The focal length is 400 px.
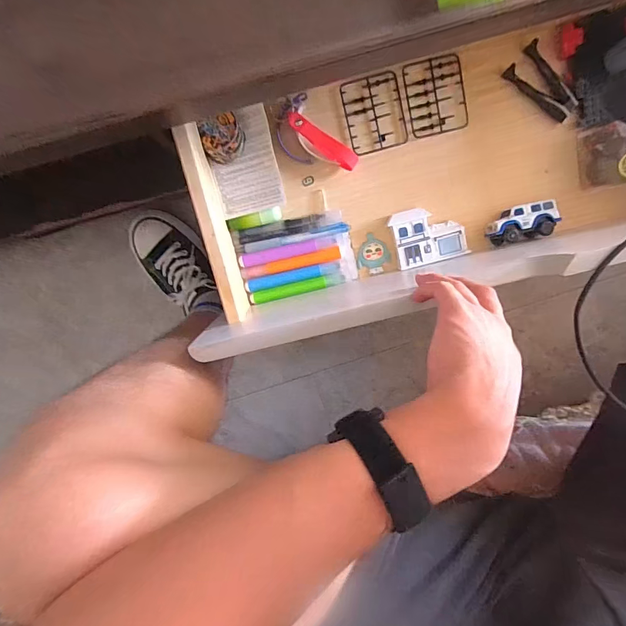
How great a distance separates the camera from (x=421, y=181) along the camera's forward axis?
500 millimetres

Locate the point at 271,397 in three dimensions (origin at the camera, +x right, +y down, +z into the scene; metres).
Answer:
(-0.081, 0.165, 0.775)

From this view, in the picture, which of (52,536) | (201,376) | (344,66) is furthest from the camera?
(344,66)

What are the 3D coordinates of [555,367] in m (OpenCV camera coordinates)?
(0.472, 0.105, 0.773)

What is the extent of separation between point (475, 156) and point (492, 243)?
0.110 m

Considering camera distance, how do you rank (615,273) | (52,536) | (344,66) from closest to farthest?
(52,536) < (344,66) < (615,273)

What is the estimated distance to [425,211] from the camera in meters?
0.491

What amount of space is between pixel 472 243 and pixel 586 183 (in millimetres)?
155

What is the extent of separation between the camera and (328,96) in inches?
18.67

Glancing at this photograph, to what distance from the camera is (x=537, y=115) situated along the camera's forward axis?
48.5cm

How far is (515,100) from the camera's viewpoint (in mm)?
480

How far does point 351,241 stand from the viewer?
0.519 m

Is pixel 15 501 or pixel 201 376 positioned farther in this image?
pixel 201 376

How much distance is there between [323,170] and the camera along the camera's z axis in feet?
1.623

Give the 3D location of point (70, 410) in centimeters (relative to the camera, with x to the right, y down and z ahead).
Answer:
(-16.6, 6.7, 27.4)

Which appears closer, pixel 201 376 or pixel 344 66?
pixel 201 376

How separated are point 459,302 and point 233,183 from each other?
0.311 m

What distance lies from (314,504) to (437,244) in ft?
1.287

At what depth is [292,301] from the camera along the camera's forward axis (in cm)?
53.2

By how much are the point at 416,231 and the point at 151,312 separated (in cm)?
49.2

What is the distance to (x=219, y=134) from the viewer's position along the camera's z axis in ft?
1.455

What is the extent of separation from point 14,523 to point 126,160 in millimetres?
563

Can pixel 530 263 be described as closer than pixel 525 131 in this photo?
Yes
